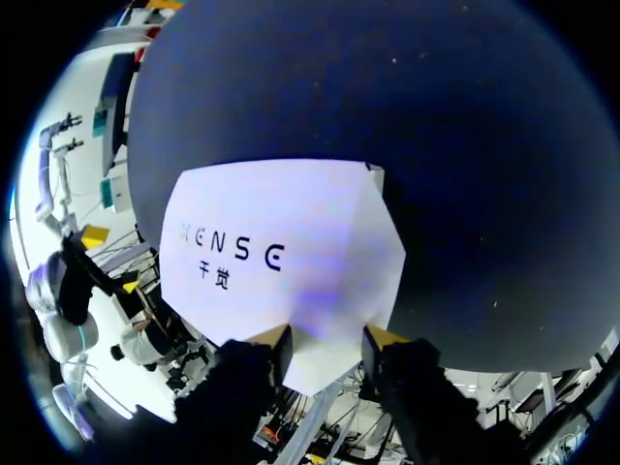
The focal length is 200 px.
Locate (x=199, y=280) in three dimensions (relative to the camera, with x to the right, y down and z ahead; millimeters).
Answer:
(-103, 27, 144)

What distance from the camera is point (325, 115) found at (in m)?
0.130

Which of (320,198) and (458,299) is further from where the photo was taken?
(458,299)

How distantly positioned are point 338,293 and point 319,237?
0.031 metres

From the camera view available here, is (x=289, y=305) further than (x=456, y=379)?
No

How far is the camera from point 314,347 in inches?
4.19

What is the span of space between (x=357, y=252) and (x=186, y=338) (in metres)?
2.677

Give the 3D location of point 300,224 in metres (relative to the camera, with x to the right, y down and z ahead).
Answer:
(-0.013, -0.013, 0.111)

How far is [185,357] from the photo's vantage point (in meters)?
1.997

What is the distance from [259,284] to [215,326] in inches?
2.57

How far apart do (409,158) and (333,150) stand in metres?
0.056

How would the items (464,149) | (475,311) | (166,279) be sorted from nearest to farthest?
(464,149) < (475,311) < (166,279)

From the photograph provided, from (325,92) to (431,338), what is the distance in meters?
0.234

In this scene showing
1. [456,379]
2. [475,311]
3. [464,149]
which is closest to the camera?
[464,149]

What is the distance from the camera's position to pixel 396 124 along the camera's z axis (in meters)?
0.113

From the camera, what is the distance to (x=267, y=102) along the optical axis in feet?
0.467

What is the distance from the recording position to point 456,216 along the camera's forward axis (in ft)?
0.390

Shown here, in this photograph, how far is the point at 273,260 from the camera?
115mm

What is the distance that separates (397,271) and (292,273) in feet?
0.205

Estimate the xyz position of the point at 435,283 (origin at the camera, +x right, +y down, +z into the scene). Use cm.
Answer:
(8.9, 2.8, 14.3)

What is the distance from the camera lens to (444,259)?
13.4 cm

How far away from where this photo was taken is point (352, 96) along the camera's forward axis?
0.381 feet

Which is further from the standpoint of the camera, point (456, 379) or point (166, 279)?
point (456, 379)
